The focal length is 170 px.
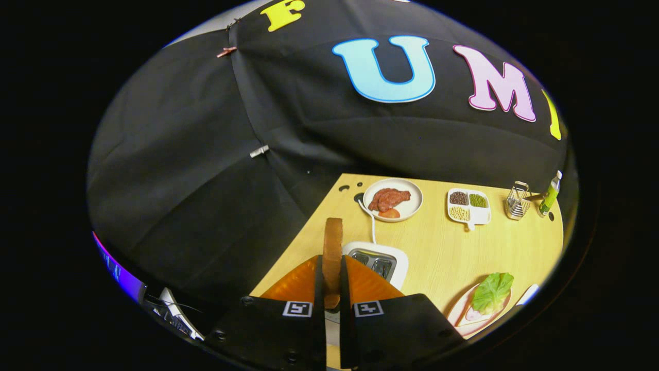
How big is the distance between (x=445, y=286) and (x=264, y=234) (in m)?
0.815

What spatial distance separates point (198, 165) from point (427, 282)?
2.804 feet

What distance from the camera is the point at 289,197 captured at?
0.926 metres

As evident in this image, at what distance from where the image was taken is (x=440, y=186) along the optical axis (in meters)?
0.549

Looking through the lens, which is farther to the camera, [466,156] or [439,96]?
[466,156]

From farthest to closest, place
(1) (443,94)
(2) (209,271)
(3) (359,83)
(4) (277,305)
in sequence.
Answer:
(2) (209,271), (3) (359,83), (1) (443,94), (4) (277,305)

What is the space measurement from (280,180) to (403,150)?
624 millimetres

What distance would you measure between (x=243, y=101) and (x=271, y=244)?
0.848 meters

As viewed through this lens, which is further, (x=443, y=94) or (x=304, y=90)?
(x=304, y=90)

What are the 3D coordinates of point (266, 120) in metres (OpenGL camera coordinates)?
(-0.317, 0.382, -0.678)

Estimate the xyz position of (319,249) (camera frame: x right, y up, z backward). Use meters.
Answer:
(-0.047, -0.202, -0.490)

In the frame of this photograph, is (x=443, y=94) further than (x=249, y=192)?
No

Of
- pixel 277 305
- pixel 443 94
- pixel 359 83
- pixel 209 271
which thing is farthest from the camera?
pixel 209 271

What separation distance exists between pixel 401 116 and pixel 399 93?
0.099 meters

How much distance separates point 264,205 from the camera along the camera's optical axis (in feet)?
2.594

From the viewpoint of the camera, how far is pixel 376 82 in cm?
43.3

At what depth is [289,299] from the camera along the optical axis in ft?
0.247

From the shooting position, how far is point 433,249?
0.373 meters

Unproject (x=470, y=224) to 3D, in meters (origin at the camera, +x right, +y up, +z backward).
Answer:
(0.394, -0.109, -0.362)

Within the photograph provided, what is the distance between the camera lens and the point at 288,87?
1.798 ft

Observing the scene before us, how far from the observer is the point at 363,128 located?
23.26 inches

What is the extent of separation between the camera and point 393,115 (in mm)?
505

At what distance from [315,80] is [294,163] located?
1.557 ft
